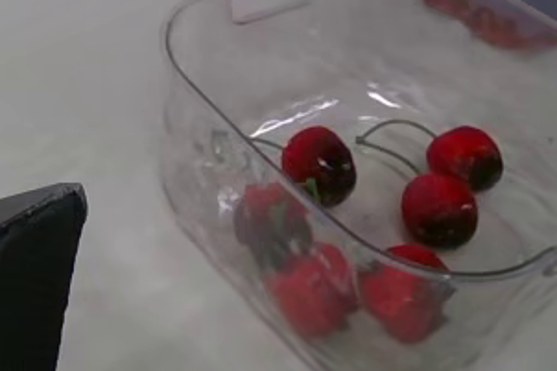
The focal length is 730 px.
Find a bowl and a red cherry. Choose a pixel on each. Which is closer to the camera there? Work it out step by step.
Bowl: pixel (355, 59), depth ~ 35.8 cm
Red cherry: pixel (318, 161), depth ~ 28.1 cm
Depths: 28.1 < 35.8
Answer: red cherry
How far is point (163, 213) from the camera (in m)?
0.273
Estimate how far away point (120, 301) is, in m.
0.242
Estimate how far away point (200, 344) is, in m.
0.236
